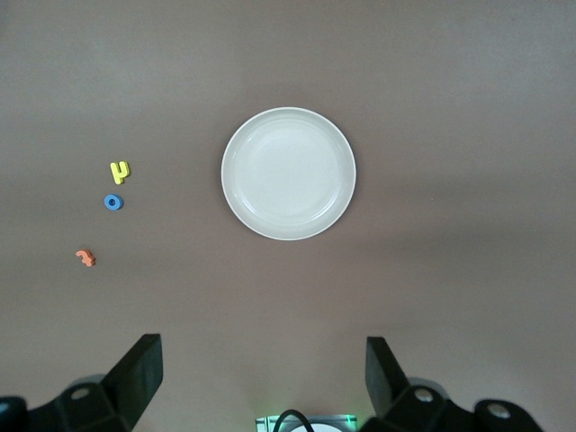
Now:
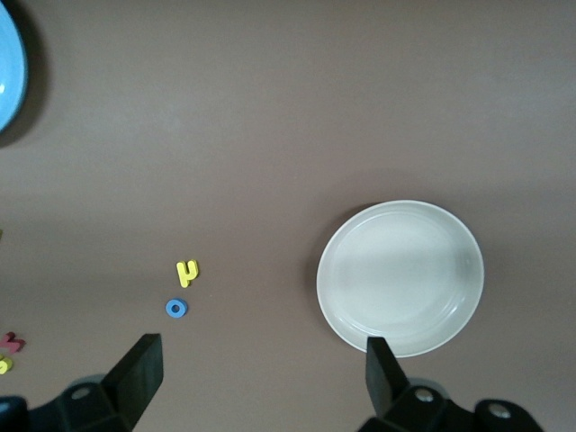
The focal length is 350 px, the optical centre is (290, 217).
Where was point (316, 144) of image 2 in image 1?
[219, 61]
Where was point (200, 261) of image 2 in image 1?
[129, 162]
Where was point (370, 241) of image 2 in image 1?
[266, 144]
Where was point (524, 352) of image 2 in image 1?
[395, 239]
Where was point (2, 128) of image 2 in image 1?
out of view
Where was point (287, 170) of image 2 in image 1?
[196, 83]
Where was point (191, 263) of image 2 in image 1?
[122, 163]
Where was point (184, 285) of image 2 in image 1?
[118, 182]
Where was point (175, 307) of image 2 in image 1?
[111, 201]
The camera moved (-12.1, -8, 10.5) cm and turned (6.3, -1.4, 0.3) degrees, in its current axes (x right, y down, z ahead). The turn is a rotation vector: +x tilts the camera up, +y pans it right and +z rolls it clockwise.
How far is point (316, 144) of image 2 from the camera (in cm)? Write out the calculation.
Same point in image 1: (219, 61)
Lens distortion: small
Corrected for the turn = (219, 61) rotated by (-6.3, 1.4, -0.3) degrees = (230, 106)
Shift in x = 230 - 316 = -86 px
Pixels from centre = 230 - 290 = -60 px
Depth = (focal length * move right - pixels from centre * move ahead) / shift = (350 * (-12.1) - (-60) * 10.5) / (-86) = (-4235 - (-630)) / (-86) = -3605 / (-86) = 41.9 cm
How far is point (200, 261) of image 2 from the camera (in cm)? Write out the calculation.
Same point in image 1: (129, 162)
Lens distortion: small
Corrected for the turn = (129, 162) rotated by (-6.3, 1.4, -0.3) degrees = (141, 202)
Shift in x = 141 - 200 = -59 px
Pixels from centre = 141 - 290 = -149 px
Depth = (focal length * move right - pixels from centre * move ahead) / shift = (350 * (-12.1) - (-149) * 10.5) / (-59) = (-4235 - (-1564.5)) / (-59) = -2670.5 / (-59) = 45.3 cm
